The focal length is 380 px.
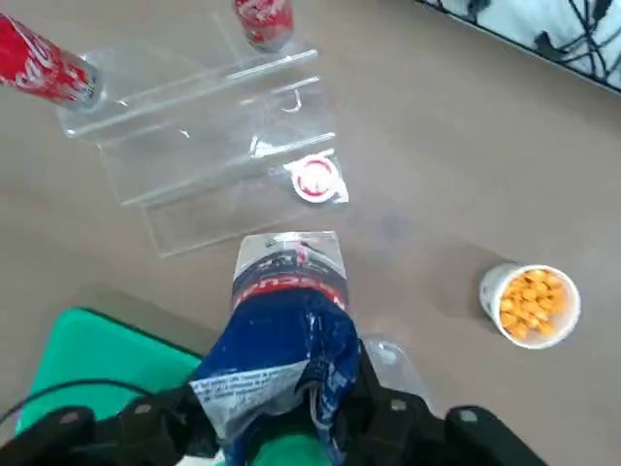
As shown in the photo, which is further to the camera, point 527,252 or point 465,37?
point 527,252

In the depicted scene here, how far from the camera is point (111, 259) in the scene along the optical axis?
576mm

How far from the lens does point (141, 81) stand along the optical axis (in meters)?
0.401

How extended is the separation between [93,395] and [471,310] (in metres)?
0.615

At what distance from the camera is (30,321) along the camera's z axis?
0.588 m

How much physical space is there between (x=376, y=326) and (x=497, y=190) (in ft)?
0.903

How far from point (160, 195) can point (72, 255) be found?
0.170m

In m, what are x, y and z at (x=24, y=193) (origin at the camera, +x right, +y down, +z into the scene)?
(-0.439, -0.066, 0.565)

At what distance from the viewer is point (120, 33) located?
1.763 ft

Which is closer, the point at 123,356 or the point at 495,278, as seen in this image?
the point at 495,278

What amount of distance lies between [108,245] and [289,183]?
0.969 feet

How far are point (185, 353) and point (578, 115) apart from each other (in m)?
0.691

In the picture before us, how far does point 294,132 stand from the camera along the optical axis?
0.552 meters

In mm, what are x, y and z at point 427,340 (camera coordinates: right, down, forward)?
(179, 162, 588)

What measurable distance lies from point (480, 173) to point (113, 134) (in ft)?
1.805

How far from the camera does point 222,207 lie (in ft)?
1.855

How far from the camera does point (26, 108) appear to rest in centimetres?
55.0

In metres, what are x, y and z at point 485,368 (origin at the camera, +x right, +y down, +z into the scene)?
(0.274, 0.209, 0.593)

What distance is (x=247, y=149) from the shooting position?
55.6 centimetres

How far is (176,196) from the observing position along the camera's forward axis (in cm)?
56.4
